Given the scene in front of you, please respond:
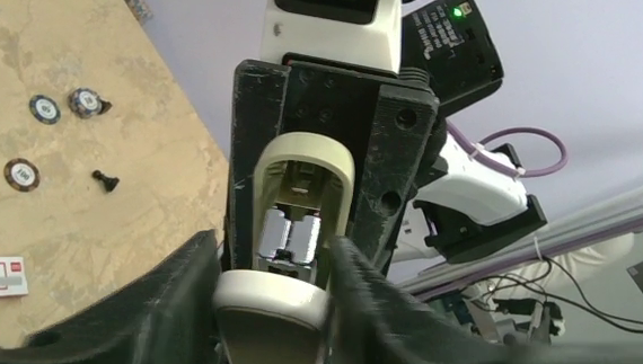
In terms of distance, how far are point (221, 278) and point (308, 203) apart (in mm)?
46

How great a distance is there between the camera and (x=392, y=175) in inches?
7.36

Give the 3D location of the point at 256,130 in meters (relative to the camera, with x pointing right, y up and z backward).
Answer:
(-0.026, 0.020, -0.189)

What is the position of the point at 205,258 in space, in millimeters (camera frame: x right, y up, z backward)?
(-30, -20, -125)

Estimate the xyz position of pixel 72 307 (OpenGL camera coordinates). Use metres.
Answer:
(-0.271, -0.136, -0.517)

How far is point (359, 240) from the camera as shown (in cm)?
18.9

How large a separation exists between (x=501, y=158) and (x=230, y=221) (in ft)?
1.18

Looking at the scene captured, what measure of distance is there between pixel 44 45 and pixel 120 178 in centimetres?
20.3

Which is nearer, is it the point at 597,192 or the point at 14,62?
the point at 14,62

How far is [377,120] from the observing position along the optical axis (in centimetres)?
18.4

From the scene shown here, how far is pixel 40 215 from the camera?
52.3cm

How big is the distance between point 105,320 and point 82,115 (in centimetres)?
63.1

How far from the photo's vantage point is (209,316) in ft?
0.43

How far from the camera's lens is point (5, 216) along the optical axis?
48.6 cm

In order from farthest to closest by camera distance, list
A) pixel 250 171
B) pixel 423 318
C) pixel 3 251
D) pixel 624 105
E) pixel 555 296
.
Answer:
pixel 555 296, pixel 624 105, pixel 3 251, pixel 250 171, pixel 423 318

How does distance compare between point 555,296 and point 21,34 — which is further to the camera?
point 555,296

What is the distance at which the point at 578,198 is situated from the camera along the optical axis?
86.9 cm

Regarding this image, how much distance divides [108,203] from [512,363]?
650 mm

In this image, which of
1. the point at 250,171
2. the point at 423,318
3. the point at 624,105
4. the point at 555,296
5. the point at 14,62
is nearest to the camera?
the point at 423,318

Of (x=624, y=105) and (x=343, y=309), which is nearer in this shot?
(x=343, y=309)

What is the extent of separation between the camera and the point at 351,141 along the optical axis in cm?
20.2

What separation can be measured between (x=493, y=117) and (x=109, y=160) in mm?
617

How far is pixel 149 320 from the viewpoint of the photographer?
0.08 meters
